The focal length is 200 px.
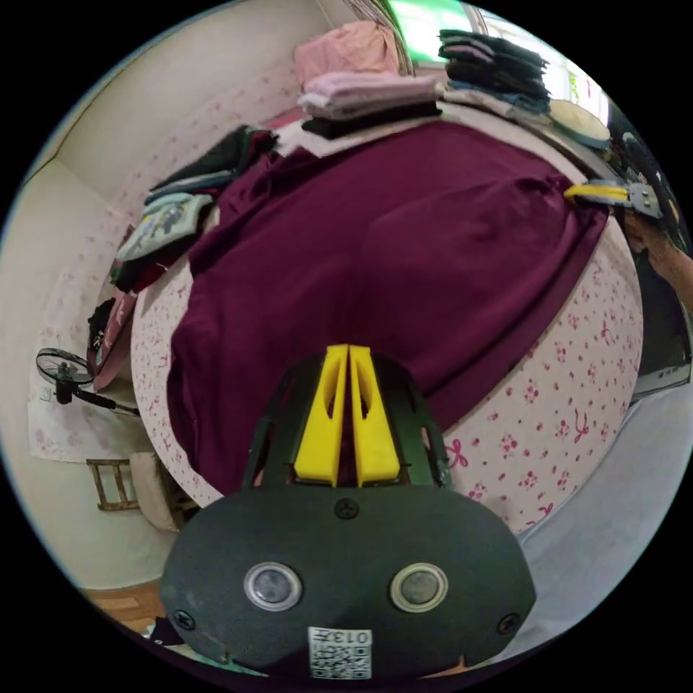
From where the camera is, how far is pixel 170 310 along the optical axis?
338 mm

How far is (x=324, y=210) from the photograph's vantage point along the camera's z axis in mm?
269

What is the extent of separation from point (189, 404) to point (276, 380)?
163mm

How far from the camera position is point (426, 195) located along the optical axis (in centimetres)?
22.8

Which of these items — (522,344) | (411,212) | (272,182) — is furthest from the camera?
(272,182)

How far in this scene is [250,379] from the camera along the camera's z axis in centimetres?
21.0

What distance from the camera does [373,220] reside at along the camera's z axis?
0.24m

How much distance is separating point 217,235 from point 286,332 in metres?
0.27

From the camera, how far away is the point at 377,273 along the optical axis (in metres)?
0.18

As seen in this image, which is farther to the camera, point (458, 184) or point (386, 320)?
point (458, 184)

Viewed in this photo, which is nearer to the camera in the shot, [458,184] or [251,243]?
[458,184]

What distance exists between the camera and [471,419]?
15.9 cm

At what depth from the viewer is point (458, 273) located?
178mm

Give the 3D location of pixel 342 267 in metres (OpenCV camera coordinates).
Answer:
(-0.007, -0.097, 0.224)

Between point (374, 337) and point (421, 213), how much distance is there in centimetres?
17.7

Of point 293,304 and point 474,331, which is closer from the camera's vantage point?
point 474,331

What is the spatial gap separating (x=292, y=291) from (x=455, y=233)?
0.20 meters

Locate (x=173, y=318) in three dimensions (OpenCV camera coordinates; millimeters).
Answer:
(-364, -66, 325)

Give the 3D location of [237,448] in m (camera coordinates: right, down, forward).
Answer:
(-0.125, 0.111, 0.194)

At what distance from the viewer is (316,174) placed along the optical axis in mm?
308

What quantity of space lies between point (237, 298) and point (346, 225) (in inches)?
7.22

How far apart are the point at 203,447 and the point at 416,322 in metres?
0.28

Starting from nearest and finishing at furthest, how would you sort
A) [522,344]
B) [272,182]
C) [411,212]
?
[522,344] < [411,212] < [272,182]
